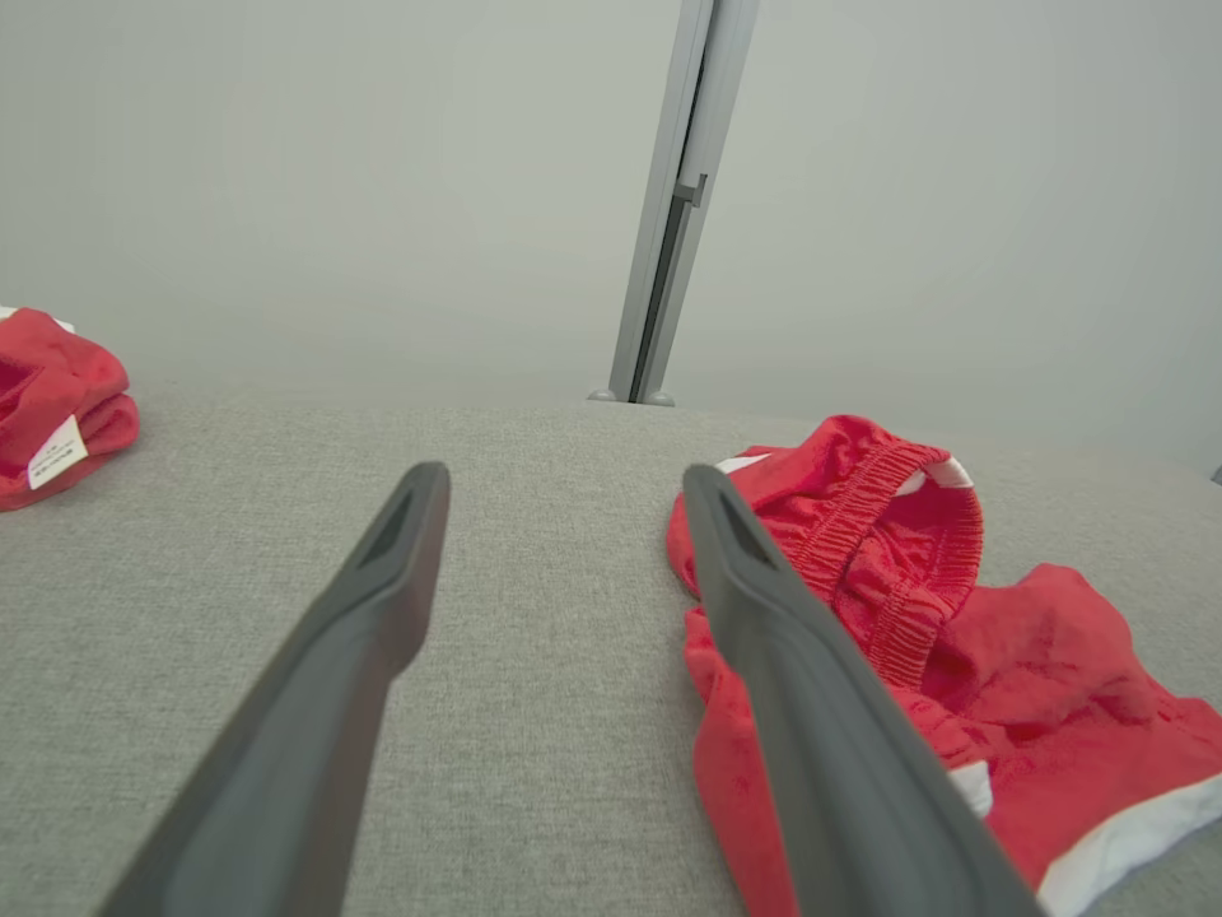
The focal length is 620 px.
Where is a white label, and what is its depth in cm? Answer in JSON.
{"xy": [64, 450], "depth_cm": 26.6}
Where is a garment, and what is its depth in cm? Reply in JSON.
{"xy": [1100, 766], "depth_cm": 21.0}
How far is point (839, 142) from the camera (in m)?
0.661
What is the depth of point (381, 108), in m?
0.587
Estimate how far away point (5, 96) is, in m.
0.532
